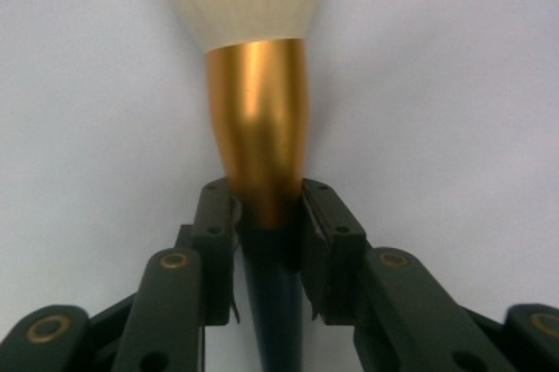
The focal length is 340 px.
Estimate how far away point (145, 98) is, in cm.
9.8
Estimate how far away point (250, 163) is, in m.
0.072
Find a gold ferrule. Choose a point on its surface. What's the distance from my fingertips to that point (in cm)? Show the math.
Where the fingertips would meet: at (261, 208), depth ≈ 11.4 cm
Gold ferrule: at (256, 70), depth ≈ 6.5 cm
Forward = object depth − fingertip depth = 6.5 − 11.4 = -4.9 cm
Right of the fingertips ≈ -0.5 cm
Down from the fingertips ≈ -3.0 cm
Distance = √(forward² + right² + down²) = √((-4.9)² + (-0.5)² + (-3.0)²) = 5.8 cm
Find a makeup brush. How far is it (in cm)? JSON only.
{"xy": [247, 31], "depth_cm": 6.3}
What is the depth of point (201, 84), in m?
0.098
